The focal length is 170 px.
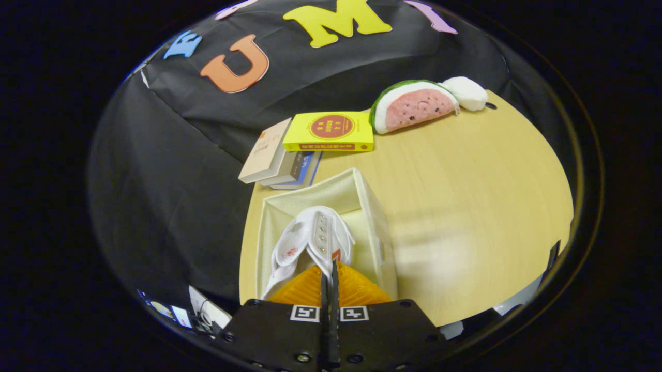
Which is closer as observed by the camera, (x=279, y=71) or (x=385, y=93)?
(x=385, y=93)

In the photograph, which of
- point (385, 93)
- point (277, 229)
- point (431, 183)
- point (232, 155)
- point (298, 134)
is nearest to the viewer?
point (277, 229)

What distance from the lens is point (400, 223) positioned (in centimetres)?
33.1

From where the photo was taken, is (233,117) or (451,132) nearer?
(451,132)

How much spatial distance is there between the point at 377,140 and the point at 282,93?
48.0 cm

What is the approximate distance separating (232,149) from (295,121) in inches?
21.90

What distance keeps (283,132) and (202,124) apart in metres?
0.586

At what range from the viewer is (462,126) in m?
0.367

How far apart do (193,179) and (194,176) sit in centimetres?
1.8

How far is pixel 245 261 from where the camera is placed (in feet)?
1.494

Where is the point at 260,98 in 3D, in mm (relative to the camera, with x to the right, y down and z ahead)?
(-338, -463, 584)

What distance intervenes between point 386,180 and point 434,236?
193mm

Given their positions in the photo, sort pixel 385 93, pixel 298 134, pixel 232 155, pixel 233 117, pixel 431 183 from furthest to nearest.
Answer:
pixel 232 155, pixel 233 117, pixel 298 134, pixel 385 93, pixel 431 183

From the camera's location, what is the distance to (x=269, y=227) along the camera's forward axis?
28.5 cm

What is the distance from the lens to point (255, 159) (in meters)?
0.512

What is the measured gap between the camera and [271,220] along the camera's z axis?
0.972ft

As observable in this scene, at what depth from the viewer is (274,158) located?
0.470 m

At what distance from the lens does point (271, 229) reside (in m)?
0.287

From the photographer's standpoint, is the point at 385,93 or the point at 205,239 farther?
the point at 205,239

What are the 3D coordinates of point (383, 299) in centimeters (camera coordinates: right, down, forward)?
(3.0, 8.0, 7.8)

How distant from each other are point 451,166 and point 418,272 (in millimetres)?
291

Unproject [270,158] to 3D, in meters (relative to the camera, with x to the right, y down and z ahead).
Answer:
(-0.196, -0.104, 0.469)

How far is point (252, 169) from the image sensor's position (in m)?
0.485
